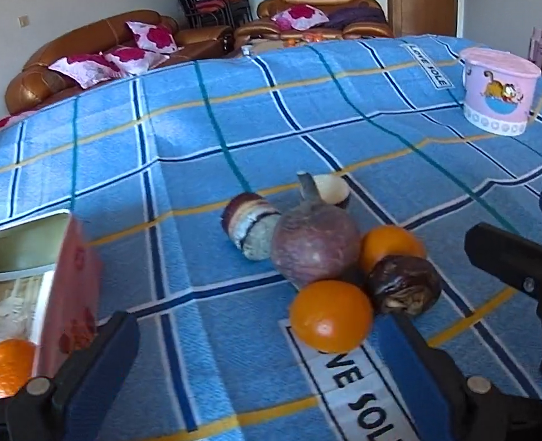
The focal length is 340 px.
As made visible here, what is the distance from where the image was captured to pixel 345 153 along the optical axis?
0.292m

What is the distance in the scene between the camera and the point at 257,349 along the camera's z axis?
159mm

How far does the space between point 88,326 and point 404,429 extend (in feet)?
0.562

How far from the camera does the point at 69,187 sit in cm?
29.2

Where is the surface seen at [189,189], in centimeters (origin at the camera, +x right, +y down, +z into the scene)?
(-6.5, -2.4, 26.5)

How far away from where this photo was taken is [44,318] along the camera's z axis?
0.414ft

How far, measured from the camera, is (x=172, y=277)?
19.8cm

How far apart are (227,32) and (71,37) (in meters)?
1.601

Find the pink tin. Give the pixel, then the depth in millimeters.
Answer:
(69,287), 158 millimeters

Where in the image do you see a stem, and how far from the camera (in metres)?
(308, 187), 0.182 metres

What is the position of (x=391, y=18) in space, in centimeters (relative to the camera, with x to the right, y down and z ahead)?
(146.6, -240.6, 337.7)

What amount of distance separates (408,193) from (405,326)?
0.169 metres

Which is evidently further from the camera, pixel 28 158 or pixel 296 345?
pixel 28 158

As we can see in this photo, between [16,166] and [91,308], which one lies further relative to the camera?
[16,166]

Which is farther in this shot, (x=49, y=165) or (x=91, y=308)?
(x=49, y=165)

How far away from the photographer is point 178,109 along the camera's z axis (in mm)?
341

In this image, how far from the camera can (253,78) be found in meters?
0.369

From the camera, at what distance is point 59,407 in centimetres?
5.9

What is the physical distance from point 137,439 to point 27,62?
9.171 feet

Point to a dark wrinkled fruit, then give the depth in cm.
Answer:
[404,284], 15.0 cm
